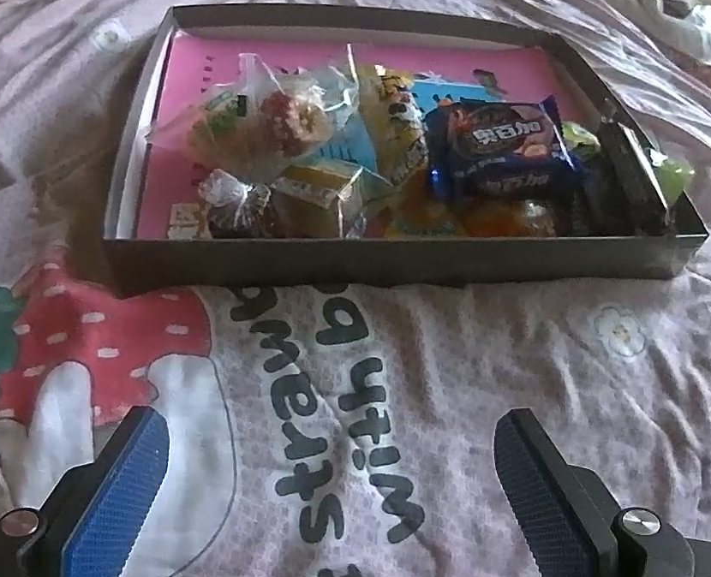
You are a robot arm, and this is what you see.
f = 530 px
which one is more distant the dark shallow box at (398, 264) or the spot at (466, 21) The spot at (466, 21)
What depth does the camera see the dark chocolate bar at (630, 176) at? Measure in centimeters. About 24 cm
In the actual world, the dark shallow box at (398, 264) is how far from the blue cookie pack at (505, 147)? Measure in centimeters. About 7 cm
Can you tell how far the spot at (19, 504) is from the camera? Measure in centimeters. About 14 cm
How far is the blue cookie pack at (505, 147) from me, looking through this camera? Measure in centimeters. About 23 cm
How far does the spot at (95, 103) lie from the point of view of this shot? Measure in centimeters. About 26 cm
Report the depth value at the spot at (419, 224). Measure in centimeters. About 24 cm
